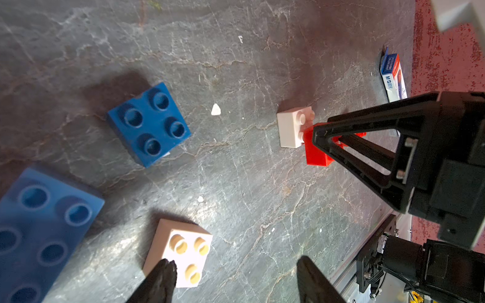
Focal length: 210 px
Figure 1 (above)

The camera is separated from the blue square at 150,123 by 11 cm.
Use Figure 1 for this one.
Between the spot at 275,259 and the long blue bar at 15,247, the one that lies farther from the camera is the spot at 275,259.
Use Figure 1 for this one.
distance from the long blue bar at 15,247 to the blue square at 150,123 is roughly 7 cm
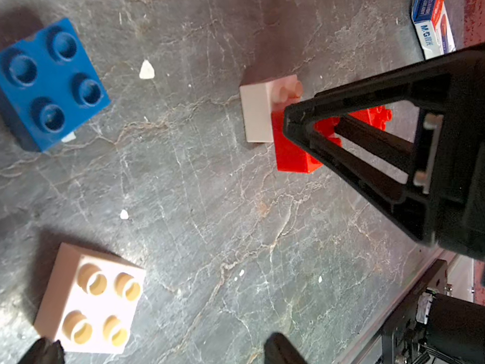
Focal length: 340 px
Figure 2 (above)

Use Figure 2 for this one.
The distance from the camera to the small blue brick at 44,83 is 10 cm.
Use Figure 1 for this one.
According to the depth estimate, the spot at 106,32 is 11 cm from the camera.
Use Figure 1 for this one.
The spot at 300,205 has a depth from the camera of 24 cm.
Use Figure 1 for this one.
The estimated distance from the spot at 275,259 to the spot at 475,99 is 19 cm.
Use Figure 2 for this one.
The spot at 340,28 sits 30 cm from the camera.
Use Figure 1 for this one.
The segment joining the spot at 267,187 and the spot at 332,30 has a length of 20 cm.
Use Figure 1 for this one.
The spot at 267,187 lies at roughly 20 cm from the camera.
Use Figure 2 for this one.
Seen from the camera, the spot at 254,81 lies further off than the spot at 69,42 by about 11 cm.
